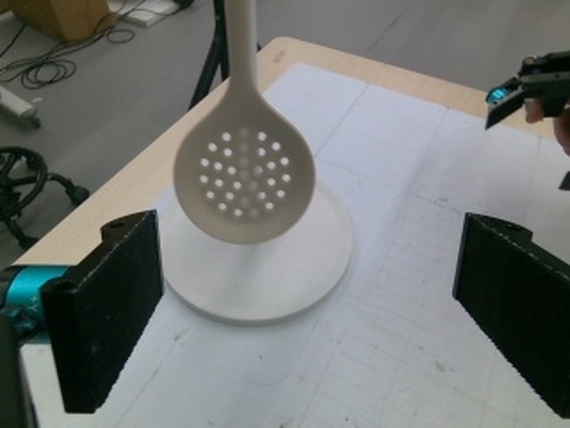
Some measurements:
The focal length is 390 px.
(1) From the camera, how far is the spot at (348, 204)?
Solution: Approximately 45.4 centimeters
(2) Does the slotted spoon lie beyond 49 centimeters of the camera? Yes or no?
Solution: No
